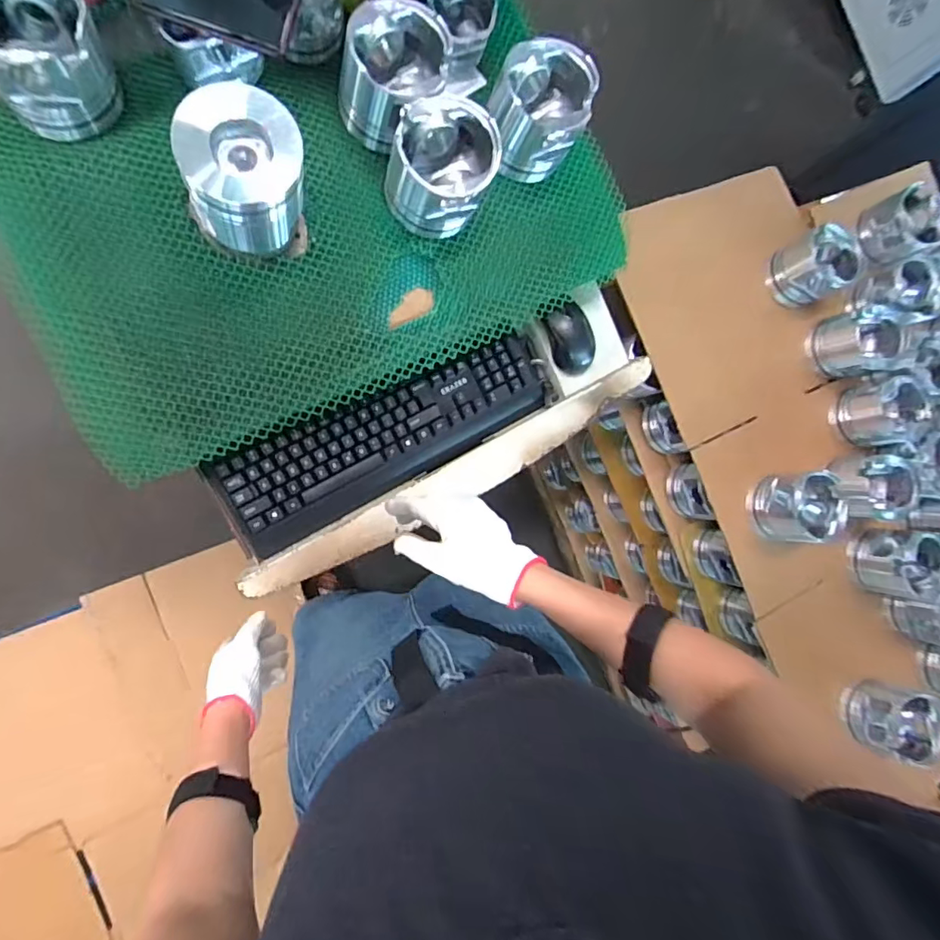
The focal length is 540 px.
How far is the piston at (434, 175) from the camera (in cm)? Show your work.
Edges: (442, 94), (442, 239)
Physical size: about 16.3 cm
Size in pixels = 239 - 94 = 145 px
Distance from the camera = focal length * physical size / size in pixels = 540 * 16.3 / 145 = 60.7 cm
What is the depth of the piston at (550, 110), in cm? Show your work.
Edges: (543, 37), (543, 181)
Physical size: about 17.0 cm
Size in pixels = 181 - 37 = 144 px
Distance from the camera = focal length * physical size / size in pixels = 540 * 17.0 / 144 = 63.8 cm
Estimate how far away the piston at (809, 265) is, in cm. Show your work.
Edges: (770, 290), (857, 242)
Physical size: about 17.1 cm
Size in pixels = sqrt((857 - 770)^2 + (290 - 242)^2) = 99 px
Distance from the camera = focal length * physical size / size in pixels = 540 * 17.1 / 99 = 93.3 cm
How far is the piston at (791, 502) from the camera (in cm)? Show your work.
Edges: (746, 506), (847, 506)
Physical size: about 16.6 cm
Size in pixels = 847 - 746 = 101 px
Distance from the camera = focal length * physical size / size in pixels = 540 * 16.6 / 101 = 88.8 cm
